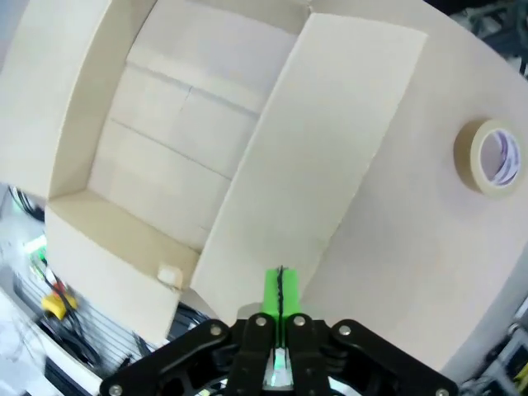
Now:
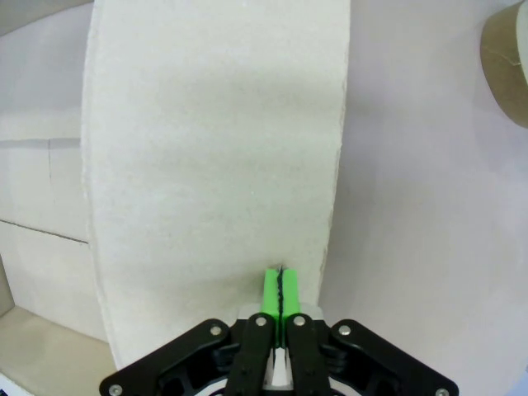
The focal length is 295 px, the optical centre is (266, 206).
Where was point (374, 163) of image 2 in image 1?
[376, 177]
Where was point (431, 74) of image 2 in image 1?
[423, 142]
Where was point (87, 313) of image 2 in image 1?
[160, 207]
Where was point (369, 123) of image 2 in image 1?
[381, 155]
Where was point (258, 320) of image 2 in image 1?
on the gripper
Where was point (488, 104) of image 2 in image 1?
[452, 170]
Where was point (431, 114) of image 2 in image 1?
[415, 163]
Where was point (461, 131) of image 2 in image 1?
[429, 178]
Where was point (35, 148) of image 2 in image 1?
[177, 87]
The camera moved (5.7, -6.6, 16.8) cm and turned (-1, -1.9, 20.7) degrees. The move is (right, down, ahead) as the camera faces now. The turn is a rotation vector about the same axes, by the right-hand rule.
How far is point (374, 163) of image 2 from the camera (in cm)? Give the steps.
Match in image 1: (376, 177)
Lens distortion: too large to triangulate
Depth by eye ≈ 20.5 cm
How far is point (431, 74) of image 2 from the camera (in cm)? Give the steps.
Match in image 1: (423, 142)
Lens distortion: too large to triangulate
Depth by eye ≈ 18.3 cm
